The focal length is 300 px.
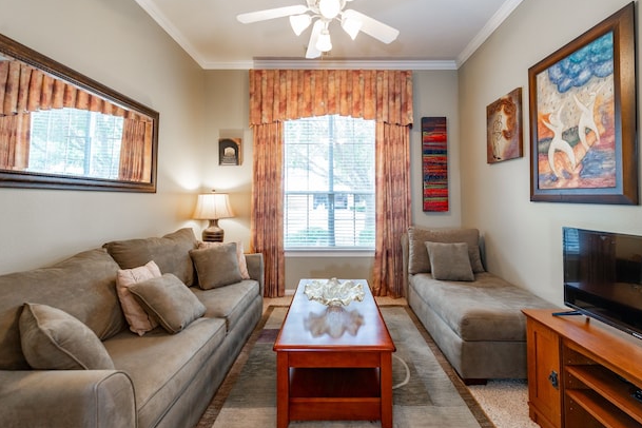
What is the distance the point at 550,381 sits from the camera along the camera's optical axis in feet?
5.20

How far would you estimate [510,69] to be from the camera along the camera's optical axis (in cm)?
290

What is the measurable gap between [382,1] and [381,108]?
50.4 inches

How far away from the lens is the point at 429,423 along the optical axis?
5.45 ft

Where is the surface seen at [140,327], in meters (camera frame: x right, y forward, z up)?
(-1.08, 1.75, -0.68)

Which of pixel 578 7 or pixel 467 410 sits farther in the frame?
pixel 578 7

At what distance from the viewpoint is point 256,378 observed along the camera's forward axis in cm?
207

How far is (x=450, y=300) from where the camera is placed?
7.70 feet

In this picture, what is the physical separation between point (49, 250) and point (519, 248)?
363cm

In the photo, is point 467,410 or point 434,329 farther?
point 434,329

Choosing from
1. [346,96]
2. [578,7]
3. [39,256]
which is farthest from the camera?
[346,96]

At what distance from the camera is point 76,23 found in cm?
201

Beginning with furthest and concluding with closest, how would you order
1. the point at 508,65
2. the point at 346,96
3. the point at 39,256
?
the point at 346,96 > the point at 508,65 > the point at 39,256

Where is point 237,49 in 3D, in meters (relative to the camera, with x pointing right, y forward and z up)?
(-1.01, 3.61, 2.00)

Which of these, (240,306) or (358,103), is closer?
(240,306)

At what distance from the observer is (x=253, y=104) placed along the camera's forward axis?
3.90m

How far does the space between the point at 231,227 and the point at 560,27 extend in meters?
3.78

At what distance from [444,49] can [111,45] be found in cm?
349

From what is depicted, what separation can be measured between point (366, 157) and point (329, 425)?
313 centimetres

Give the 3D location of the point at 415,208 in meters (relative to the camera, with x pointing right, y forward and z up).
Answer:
(1.26, 3.99, 0.08)

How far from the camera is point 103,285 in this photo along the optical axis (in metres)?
1.73

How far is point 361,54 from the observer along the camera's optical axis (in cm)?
371

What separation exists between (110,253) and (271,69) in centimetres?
299
